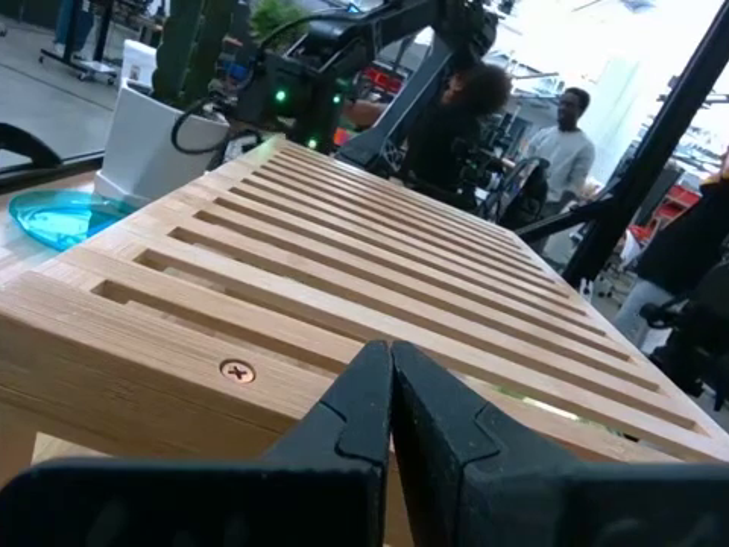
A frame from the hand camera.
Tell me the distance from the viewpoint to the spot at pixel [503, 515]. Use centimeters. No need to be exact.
about 5 centimeters

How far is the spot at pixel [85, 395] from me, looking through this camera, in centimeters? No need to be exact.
about 10 centimeters

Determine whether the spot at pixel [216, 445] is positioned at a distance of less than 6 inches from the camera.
yes

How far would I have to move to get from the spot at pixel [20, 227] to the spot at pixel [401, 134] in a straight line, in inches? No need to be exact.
about 19 inches

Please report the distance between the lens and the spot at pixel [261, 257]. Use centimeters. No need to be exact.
about 18 centimeters

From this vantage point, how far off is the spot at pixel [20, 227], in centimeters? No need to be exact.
about 45 centimeters

